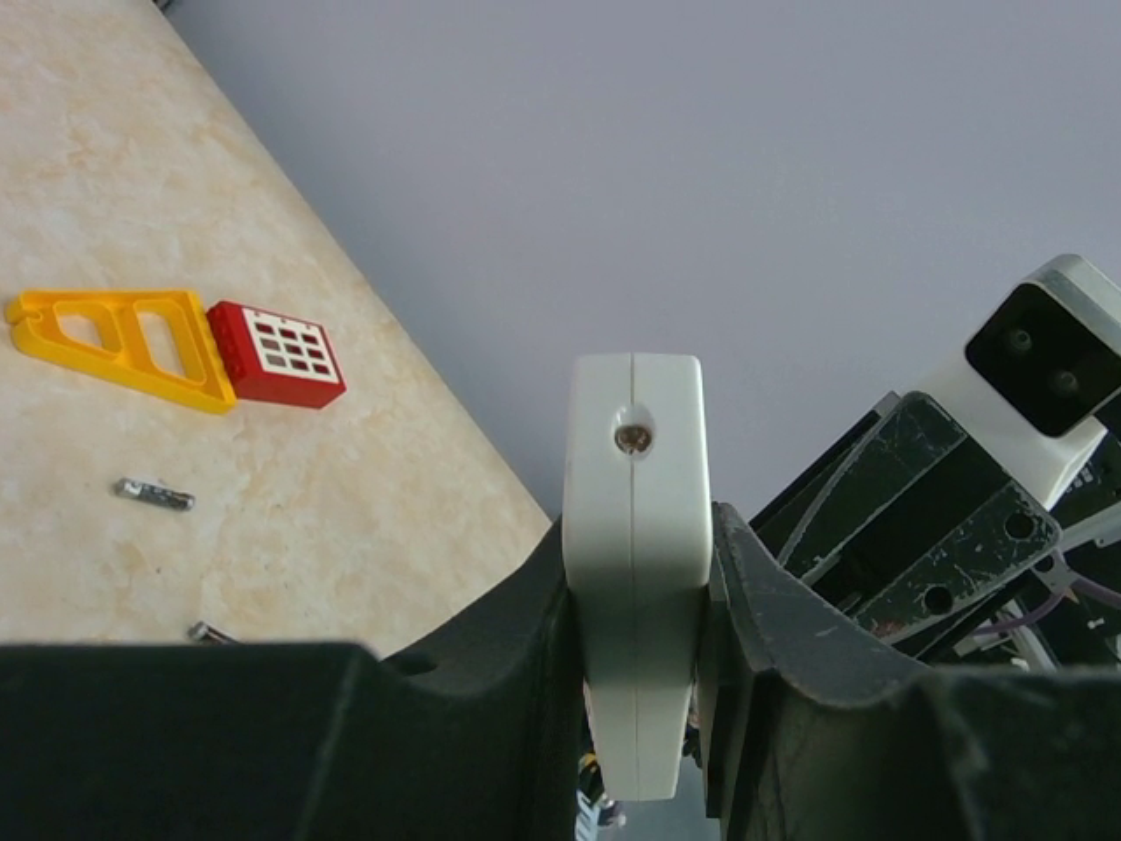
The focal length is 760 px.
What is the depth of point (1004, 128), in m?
0.732
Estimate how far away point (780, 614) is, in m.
0.095
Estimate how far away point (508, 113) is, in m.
0.780
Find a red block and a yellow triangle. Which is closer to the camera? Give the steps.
Red block: pixel (282, 368), depth ≈ 56.3 cm
Yellow triangle: pixel (118, 360), depth ≈ 46.6 cm
Comparison: 46.6 < 56.3
Closer: yellow triangle
